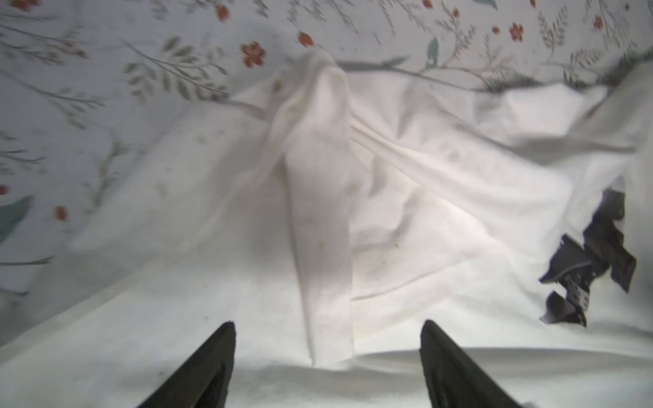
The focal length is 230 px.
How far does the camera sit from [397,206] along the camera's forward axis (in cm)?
17.1

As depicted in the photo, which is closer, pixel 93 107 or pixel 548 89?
pixel 93 107

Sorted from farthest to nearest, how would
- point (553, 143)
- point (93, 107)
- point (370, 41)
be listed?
point (553, 143) > point (370, 41) > point (93, 107)

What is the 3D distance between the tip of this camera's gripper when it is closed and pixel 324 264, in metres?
0.07

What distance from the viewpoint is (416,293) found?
173mm

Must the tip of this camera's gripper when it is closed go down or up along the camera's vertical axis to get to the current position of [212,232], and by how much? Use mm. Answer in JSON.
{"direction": "up", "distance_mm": 34}

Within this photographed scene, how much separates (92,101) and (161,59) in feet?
0.15

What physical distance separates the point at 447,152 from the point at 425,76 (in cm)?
6.8

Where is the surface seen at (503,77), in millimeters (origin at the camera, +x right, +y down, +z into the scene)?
(155, -104, 201)

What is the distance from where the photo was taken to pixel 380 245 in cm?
16.8

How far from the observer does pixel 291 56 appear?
16.2 centimetres

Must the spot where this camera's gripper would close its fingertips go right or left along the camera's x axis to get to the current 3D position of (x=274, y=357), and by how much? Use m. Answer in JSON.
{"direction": "left", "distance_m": 0.034}

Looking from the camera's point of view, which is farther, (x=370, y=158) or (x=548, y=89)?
(x=548, y=89)

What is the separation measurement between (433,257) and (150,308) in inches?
7.61

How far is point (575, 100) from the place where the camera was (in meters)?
0.20

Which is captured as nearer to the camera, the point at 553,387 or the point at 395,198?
the point at 395,198

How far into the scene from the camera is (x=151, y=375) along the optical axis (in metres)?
0.14

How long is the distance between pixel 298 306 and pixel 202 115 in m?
0.13

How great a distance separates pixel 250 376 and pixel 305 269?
73mm

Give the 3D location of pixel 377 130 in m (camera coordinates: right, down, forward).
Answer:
(0.036, -0.049, 0.163)

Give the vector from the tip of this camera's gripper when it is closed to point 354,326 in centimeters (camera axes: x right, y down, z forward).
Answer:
(2.1, 3.1, 7.0)

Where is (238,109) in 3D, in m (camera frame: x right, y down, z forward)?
(-0.059, -0.059, 0.153)

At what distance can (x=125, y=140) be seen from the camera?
13.9 centimetres

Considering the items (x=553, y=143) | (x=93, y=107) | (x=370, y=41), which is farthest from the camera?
(x=553, y=143)

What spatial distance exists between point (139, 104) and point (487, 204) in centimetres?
24.3

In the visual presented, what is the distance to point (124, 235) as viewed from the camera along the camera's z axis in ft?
0.45

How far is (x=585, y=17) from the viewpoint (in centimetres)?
22.6
